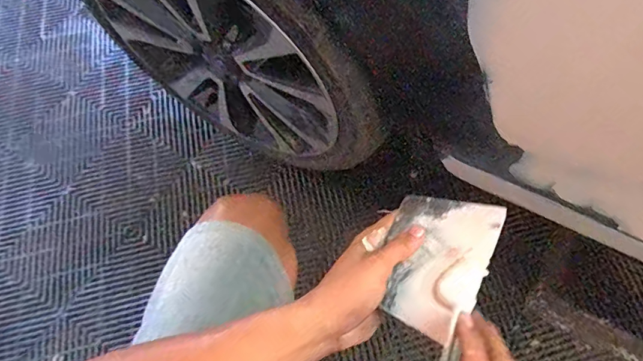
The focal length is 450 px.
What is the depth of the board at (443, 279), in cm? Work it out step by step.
Endpoints: (483, 203), (436, 342)
Real size ≈ 13.9 cm
Size in the image = √((483 − 436)² + (342 − 203)²) = 147 px
Depth = focal length × real size ÷ size in the image = 450 × 13.9 ÷ 147 = 42.6 cm
